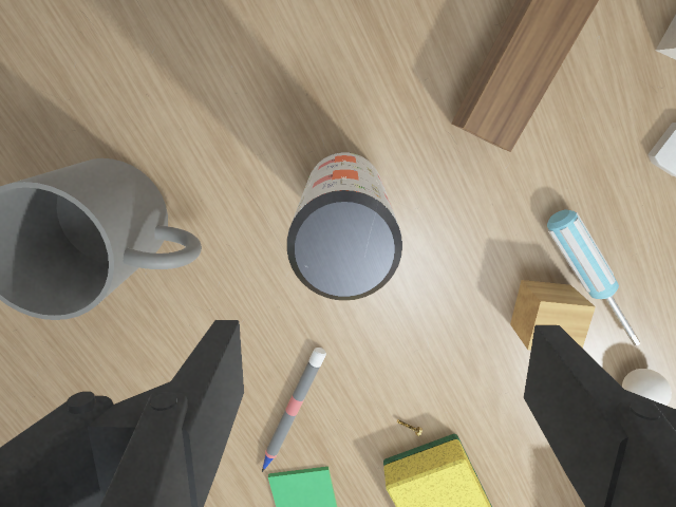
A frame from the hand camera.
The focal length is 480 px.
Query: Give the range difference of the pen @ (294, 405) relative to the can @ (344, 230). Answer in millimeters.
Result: 179
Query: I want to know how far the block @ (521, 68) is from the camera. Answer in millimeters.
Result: 282
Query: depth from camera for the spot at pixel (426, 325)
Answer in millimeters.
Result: 377
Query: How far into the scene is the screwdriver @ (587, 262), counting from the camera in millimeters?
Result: 335
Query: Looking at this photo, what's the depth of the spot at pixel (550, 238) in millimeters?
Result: 352
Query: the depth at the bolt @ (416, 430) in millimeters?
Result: 405
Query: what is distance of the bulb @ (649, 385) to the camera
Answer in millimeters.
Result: 362
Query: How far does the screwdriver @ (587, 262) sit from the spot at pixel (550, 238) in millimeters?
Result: 30
